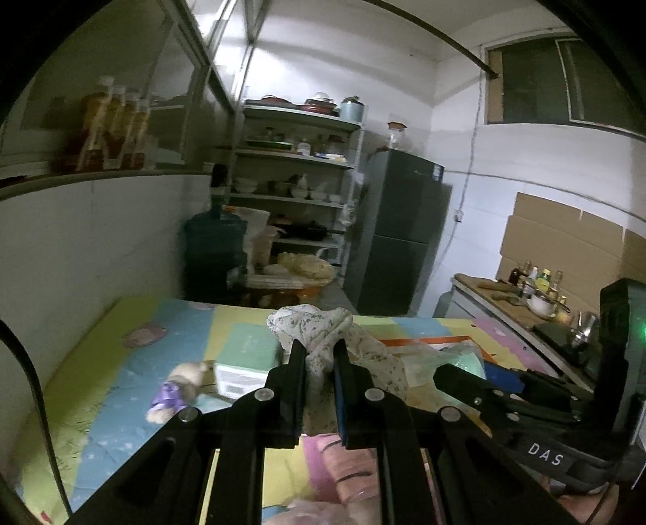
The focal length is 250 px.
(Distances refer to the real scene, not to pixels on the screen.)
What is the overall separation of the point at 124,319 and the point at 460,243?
2230mm

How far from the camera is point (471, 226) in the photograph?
5.724 ft

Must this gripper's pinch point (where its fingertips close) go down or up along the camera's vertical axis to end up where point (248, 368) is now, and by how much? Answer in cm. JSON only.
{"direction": "down", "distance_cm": 5.8}

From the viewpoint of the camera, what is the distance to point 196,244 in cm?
91.4

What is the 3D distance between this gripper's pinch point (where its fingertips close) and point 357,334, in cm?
2.2

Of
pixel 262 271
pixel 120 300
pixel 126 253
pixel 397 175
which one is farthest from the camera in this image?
pixel 397 175

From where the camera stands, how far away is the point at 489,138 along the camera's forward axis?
1416 mm

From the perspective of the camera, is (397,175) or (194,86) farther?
(397,175)

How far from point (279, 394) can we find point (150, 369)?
31.5 centimetres

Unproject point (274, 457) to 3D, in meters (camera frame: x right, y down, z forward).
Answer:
(-0.048, 0.185, 0.209)

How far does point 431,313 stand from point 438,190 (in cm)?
116.5

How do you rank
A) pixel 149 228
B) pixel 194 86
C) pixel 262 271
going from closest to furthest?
pixel 149 228 → pixel 194 86 → pixel 262 271

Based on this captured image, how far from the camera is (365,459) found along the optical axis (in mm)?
190

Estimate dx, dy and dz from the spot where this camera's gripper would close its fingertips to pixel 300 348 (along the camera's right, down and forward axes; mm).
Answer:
(-9, -5, -22)

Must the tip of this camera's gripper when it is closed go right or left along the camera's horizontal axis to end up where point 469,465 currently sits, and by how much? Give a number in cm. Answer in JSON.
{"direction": "right", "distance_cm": 3.9}

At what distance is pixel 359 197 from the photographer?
89.43 inches

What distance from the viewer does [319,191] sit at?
6.358 ft

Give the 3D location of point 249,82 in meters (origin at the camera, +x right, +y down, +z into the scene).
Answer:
(-0.668, -1.860, 1.696)

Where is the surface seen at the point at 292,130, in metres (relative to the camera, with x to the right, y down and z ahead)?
(-0.254, -1.371, 1.946)

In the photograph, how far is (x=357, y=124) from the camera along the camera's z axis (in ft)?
5.668

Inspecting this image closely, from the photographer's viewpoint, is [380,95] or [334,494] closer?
[334,494]

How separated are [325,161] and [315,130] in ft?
1.545

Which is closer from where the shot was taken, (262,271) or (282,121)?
(262,271)

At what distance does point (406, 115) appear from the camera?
6.803 feet

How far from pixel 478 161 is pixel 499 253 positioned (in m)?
0.819

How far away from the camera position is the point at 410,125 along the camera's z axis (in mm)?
2126

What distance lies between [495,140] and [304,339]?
220.9 centimetres
